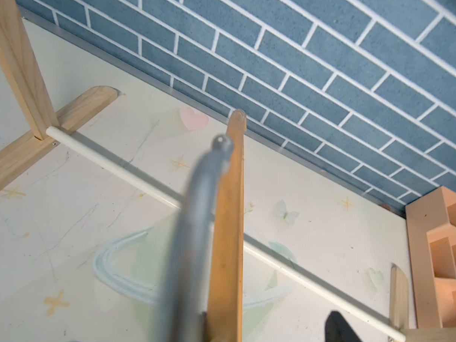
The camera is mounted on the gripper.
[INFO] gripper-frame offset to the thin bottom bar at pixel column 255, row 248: 0.015 m left, 0.178 m down, 0.230 m forward
